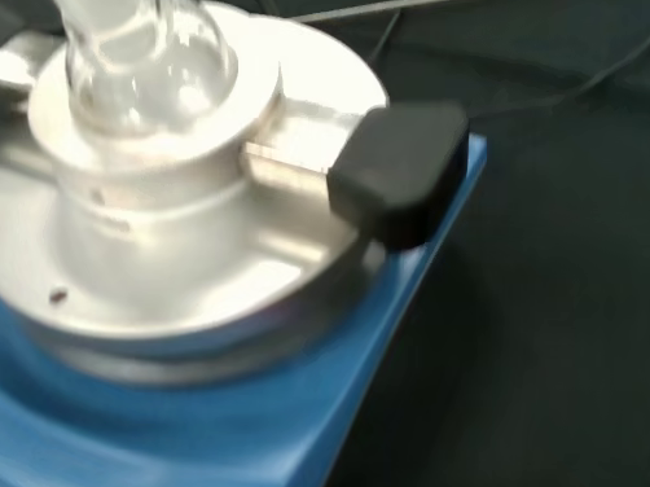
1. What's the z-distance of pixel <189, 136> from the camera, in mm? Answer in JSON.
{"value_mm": 225}
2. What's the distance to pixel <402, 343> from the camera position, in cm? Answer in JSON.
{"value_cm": 31.3}
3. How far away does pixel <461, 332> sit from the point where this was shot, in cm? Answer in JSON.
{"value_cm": 31.3}
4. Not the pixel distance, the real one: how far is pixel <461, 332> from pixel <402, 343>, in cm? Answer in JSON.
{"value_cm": 2.4}
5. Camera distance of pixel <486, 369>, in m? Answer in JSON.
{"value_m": 0.301}
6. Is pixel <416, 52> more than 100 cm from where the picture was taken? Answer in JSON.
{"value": false}
